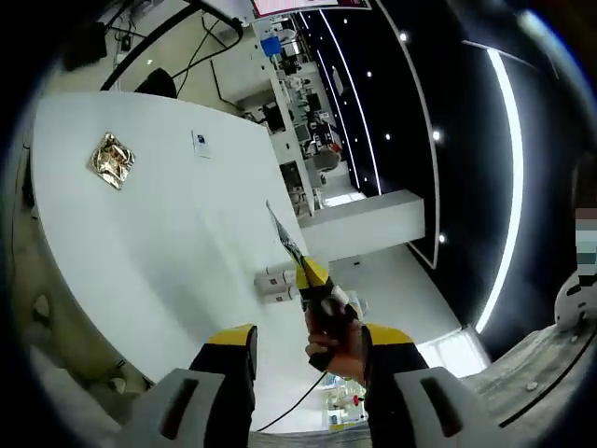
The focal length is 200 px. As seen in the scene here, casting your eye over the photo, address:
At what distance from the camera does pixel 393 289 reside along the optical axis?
2.974m

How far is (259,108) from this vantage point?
274.8cm

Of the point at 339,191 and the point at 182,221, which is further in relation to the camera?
the point at 339,191

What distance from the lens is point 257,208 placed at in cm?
62.3

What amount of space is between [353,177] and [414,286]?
3.257 m

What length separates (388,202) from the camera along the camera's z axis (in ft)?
9.475

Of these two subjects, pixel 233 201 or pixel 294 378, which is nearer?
pixel 233 201

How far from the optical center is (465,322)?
1.946 metres

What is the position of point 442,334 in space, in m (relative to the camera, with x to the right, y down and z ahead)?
(1.861, 1.351, 1.988)

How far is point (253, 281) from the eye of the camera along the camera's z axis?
1.519ft

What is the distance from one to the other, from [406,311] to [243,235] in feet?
9.454

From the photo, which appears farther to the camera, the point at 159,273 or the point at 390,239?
the point at 390,239

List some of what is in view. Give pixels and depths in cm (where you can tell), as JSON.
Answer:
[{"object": "black cable", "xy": [293, 408]}, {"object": "small white card", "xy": [201, 143], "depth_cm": 35.0}, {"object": "white table", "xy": [140, 243], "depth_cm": 17.6}, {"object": "crumpled gold wrapper", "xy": [112, 160]}]

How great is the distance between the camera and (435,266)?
2807 mm

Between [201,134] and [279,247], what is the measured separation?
1.647ft

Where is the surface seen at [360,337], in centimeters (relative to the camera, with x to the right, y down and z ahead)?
(8.6, 16.3, 28.0)

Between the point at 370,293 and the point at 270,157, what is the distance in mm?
2804

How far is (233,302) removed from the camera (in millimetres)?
354
